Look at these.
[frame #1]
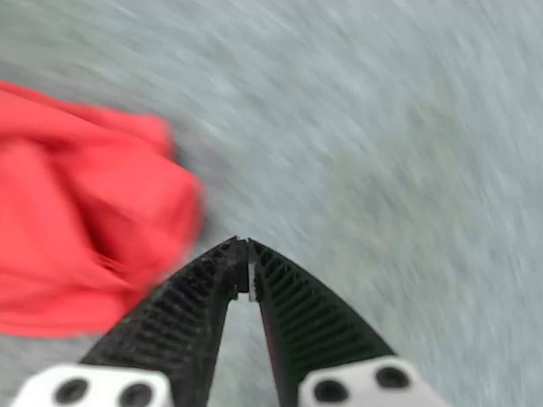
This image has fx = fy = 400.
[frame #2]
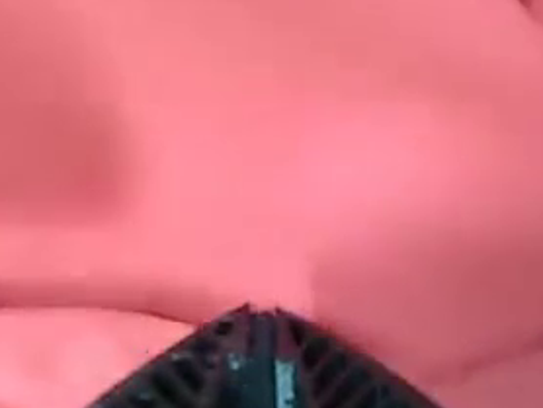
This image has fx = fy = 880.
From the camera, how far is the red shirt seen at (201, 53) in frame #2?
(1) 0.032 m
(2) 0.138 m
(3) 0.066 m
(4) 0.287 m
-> (2)
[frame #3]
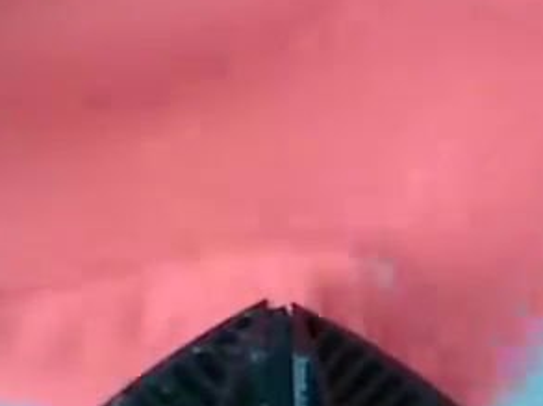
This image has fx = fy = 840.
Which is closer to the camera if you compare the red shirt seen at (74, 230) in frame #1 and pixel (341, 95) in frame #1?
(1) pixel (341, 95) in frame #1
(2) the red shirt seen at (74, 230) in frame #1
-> (2)
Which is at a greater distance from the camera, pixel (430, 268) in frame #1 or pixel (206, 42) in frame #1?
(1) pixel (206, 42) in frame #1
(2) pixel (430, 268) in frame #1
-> (2)
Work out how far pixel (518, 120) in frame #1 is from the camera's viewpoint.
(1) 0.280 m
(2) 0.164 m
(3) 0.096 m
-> (1)
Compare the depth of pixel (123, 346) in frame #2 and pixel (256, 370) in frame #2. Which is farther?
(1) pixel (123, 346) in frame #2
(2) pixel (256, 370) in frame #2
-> (1)
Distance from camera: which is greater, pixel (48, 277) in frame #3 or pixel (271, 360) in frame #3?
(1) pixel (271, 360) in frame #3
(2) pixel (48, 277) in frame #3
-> (2)
